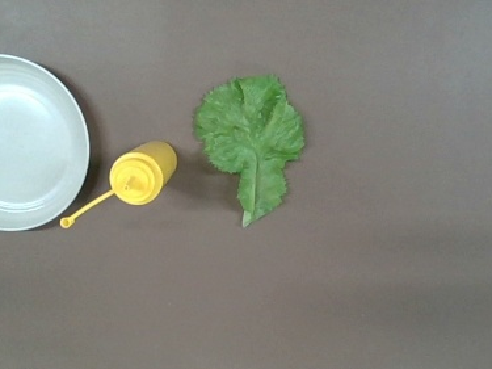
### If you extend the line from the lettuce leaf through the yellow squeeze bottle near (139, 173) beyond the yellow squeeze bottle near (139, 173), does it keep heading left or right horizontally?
left

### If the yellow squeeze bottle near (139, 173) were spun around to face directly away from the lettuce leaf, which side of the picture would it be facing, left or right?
left

